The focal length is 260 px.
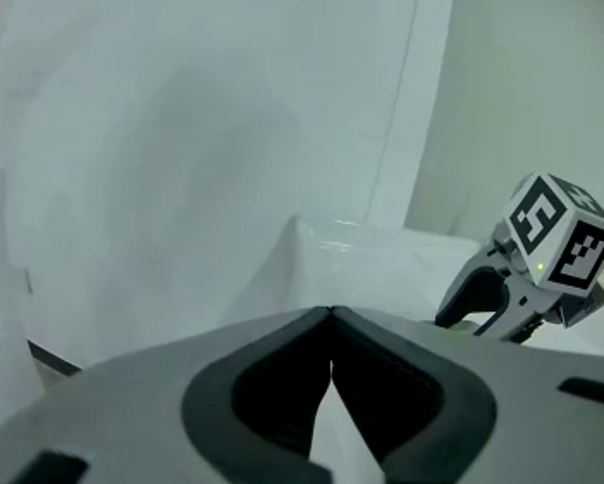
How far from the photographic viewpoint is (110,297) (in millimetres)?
654

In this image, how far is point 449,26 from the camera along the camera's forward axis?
0.517 m

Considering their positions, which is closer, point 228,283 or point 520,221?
point 520,221

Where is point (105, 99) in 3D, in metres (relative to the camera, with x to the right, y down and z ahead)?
(-0.473, -0.306, 0.478)

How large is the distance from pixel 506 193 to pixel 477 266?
0.669 metres

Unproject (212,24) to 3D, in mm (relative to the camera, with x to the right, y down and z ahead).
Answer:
(-209, -454, 427)

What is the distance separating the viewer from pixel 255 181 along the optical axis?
0.547 m

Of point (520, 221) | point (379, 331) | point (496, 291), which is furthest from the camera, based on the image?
point (496, 291)

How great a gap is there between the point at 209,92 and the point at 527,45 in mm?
1033

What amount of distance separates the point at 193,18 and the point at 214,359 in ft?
2.149

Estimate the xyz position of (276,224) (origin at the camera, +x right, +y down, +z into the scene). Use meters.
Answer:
(-0.058, -0.037, 0.580)

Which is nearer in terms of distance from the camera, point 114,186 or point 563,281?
point 563,281

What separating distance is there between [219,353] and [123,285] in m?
0.719

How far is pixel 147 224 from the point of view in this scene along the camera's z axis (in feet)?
1.907

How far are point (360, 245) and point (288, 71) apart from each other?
39.9cm

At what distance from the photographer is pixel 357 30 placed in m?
0.431

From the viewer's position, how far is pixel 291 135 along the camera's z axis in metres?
0.513

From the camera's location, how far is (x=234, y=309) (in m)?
0.658

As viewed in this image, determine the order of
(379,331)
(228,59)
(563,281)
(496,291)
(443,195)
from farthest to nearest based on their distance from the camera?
(443,195), (228,59), (496,291), (563,281), (379,331)

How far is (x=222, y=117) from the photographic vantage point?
50.0 cm

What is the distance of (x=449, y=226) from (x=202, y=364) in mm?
800

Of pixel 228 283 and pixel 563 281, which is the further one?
pixel 228 283

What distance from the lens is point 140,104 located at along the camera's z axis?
0.486 meters
